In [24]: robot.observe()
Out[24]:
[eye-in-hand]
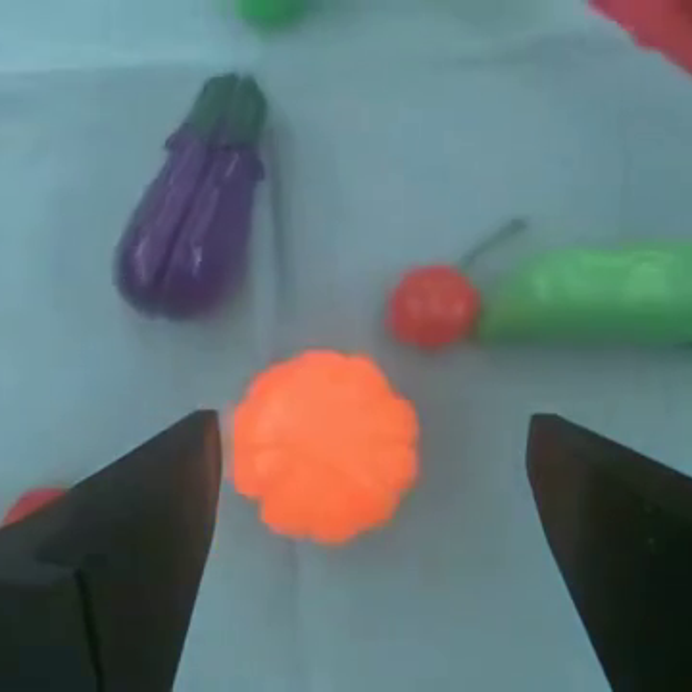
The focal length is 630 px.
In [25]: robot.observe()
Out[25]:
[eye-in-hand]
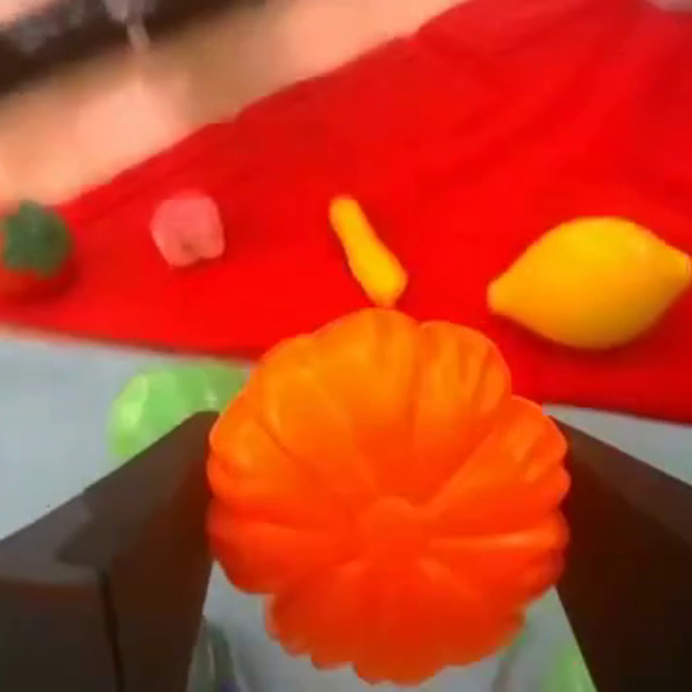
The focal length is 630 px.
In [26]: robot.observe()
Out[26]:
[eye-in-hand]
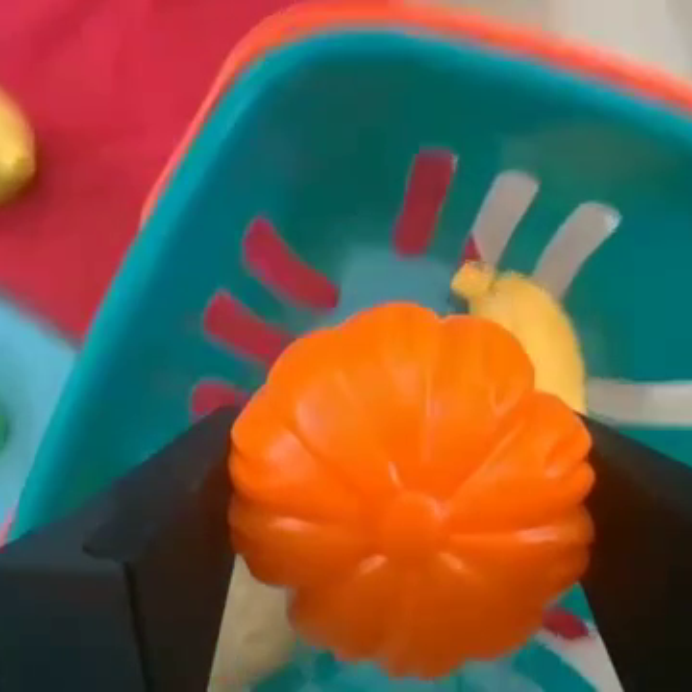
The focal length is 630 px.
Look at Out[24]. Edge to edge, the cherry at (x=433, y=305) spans 0.025 m.
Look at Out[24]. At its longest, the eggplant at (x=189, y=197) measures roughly 0.070 m.
